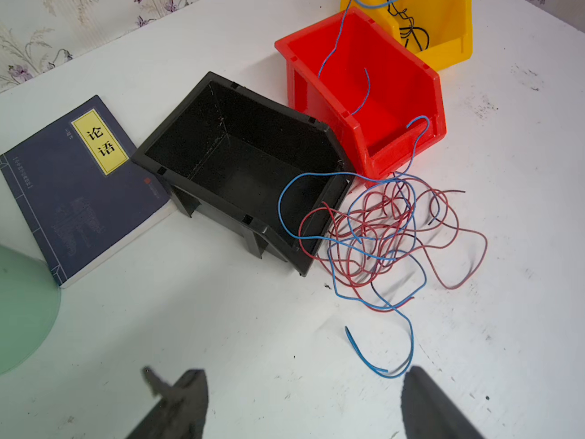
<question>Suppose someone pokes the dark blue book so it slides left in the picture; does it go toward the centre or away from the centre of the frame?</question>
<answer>away from the centre</answer>
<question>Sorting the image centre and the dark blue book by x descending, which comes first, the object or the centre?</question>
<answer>the centre</answer>
